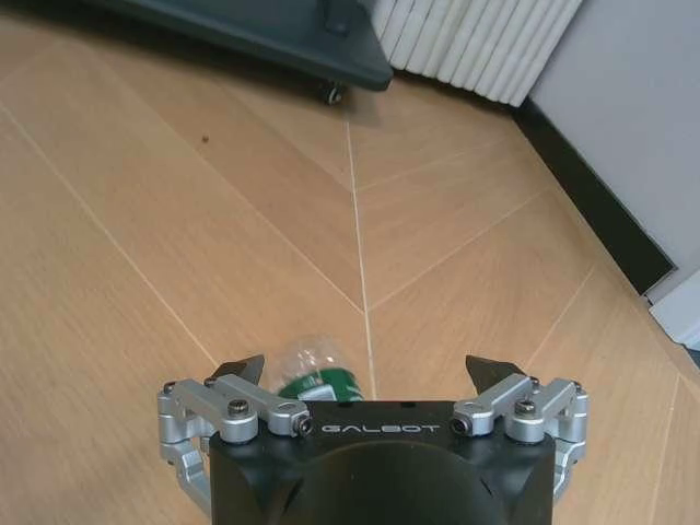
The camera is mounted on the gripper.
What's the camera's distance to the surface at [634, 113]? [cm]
73.0
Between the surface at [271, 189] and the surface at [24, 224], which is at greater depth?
surface at [271, 189]
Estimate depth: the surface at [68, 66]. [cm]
51.4
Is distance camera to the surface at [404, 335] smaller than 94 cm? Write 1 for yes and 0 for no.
1
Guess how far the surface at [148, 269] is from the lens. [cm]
34.5
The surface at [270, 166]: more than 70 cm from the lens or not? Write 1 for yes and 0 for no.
0
